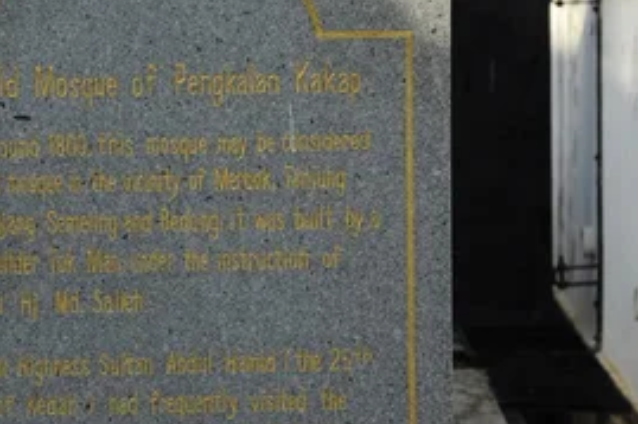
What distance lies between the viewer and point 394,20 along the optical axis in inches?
241

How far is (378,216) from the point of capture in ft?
20.2

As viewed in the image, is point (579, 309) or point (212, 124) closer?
point (212, 124)

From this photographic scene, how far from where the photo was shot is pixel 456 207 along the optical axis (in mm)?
13355

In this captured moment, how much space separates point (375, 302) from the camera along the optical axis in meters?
6.17

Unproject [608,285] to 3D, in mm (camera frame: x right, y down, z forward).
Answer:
(1263, 322, 12417)

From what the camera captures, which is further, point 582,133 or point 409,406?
point 582,133

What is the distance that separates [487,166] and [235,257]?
7.28 metres

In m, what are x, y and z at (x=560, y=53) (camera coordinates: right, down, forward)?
(1.21, -0.79, 14.21)

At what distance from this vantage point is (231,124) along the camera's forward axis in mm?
6125

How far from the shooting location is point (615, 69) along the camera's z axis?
39.9ft

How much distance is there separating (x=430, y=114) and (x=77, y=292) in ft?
2.82

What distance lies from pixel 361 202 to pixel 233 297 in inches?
13.7

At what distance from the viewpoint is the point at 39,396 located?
615 centimetres

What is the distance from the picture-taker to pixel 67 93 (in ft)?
20.1

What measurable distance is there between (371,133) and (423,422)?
0.64 metres

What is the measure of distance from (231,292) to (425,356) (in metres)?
0.45

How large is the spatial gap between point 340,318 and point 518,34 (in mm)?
7328

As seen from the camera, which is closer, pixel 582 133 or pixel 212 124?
pixel 212 124

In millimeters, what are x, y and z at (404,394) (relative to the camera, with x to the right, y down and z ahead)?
(186, 399, 6182)

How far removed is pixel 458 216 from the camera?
1340 cm
